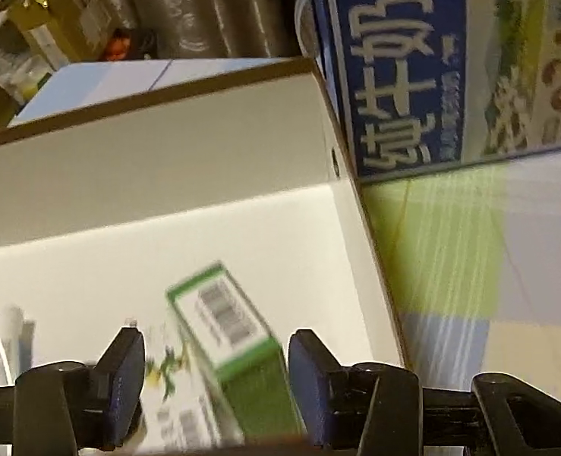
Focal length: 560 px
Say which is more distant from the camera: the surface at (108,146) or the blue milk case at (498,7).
surface at (108,146)
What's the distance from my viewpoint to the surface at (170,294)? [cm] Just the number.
25.2
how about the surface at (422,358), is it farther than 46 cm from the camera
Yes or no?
no
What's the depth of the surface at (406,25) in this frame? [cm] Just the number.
33.6
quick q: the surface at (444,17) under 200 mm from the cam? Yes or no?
no
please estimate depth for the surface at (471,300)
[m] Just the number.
0.359
